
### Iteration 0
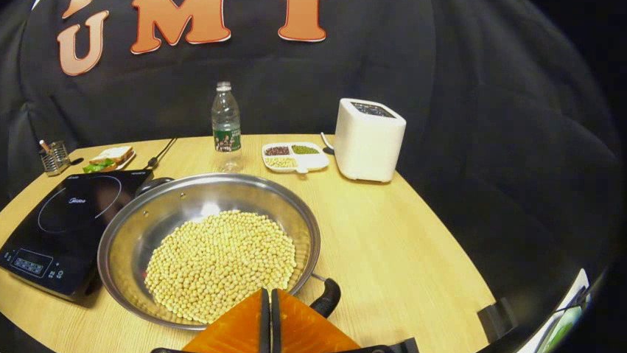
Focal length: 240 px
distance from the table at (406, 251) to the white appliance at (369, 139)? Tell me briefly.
Around 0.253 meters.

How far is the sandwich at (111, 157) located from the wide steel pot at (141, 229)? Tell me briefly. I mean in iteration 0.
Best guess: 0.394 meters.

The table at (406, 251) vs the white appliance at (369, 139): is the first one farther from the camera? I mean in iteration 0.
no


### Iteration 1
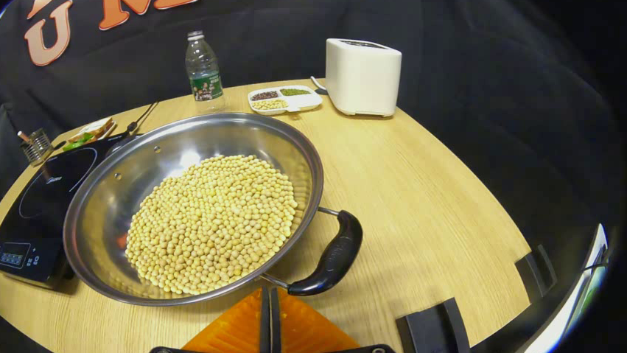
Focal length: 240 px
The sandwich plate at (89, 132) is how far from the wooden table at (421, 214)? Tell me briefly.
I get 0.706 meters.

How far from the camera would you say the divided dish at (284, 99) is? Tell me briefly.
Around 0.495 meters.

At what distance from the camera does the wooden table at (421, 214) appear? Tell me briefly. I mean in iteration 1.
Approximately 0.254 meters.

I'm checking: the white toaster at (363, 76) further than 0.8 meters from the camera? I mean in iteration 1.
no

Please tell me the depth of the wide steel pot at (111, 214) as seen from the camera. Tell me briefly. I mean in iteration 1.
Roughly 0.191 meters.

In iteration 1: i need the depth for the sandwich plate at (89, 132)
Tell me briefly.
0.375 meters or so.

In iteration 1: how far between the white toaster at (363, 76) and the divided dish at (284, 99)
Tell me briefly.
It's about 0.189 meters.

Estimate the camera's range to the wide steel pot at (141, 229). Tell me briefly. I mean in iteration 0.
Looks like 0.251 meters.

